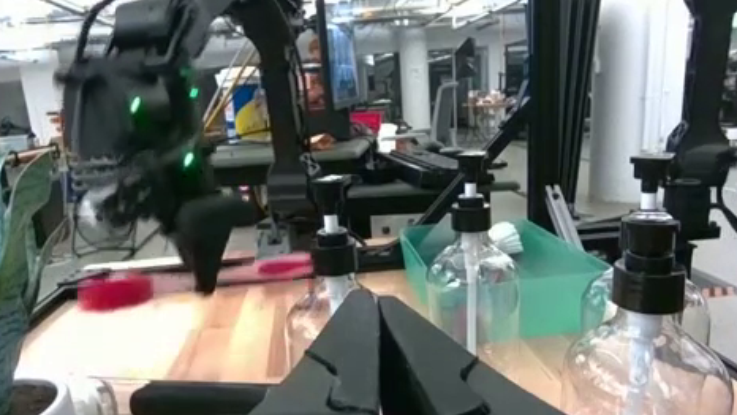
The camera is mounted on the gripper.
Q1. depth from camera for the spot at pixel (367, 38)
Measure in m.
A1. Maybe 4.365 metres.

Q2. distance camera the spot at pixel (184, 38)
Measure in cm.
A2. I'd say 43.0 centimetres.

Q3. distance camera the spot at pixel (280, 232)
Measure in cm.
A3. About 79.3 centimetres.

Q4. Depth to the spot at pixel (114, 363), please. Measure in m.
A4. Depth: 0.563 metres.

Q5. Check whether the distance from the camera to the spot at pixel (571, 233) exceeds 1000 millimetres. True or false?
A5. false

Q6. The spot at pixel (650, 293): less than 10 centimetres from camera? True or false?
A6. false

